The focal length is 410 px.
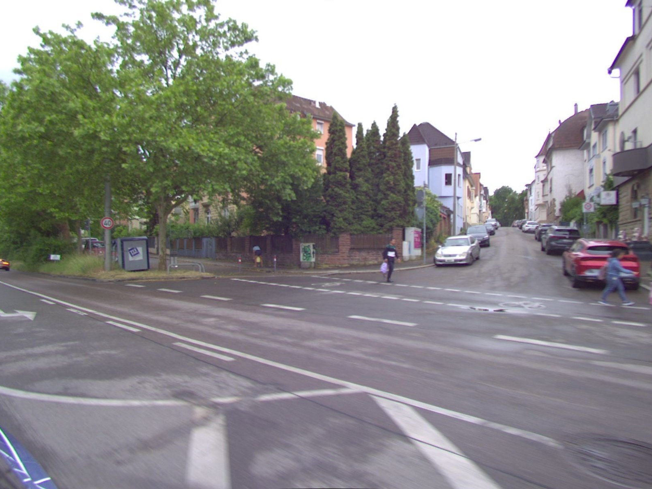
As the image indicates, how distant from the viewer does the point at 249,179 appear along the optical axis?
21.1 m

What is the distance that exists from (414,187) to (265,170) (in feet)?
33.7

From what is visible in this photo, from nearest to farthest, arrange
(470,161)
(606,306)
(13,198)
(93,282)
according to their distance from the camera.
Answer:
1. (606,306)
2. (93,282)
3. (13,198)
4. (470,161)

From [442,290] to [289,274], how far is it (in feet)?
27.7

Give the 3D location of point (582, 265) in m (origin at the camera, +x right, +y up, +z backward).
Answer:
(7.99, -0.64, -12.54)

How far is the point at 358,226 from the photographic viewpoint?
22.3 metres

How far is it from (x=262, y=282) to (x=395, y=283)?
521cm

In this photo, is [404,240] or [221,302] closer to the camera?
[221,302]

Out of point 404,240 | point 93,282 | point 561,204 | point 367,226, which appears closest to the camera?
point 93,282

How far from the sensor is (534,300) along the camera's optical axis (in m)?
10.9

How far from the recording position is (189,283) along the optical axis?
16.4 metres

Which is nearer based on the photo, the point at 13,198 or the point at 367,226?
the point at 367,226

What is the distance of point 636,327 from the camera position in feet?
23.2

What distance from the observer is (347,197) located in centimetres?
2183

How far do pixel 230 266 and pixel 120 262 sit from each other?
6169 millimetres

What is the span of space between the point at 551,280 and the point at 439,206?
20903 mm

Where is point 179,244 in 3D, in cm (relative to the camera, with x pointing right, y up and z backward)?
(-1443, 1, -4028)

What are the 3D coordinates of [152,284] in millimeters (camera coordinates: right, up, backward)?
(-6974, -1574, -16474)

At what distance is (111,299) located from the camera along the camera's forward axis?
1216 centimetres

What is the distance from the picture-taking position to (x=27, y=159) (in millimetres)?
15976

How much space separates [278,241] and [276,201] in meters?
3.97

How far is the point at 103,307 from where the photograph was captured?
34.5 ft

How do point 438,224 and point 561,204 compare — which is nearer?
point 438,224
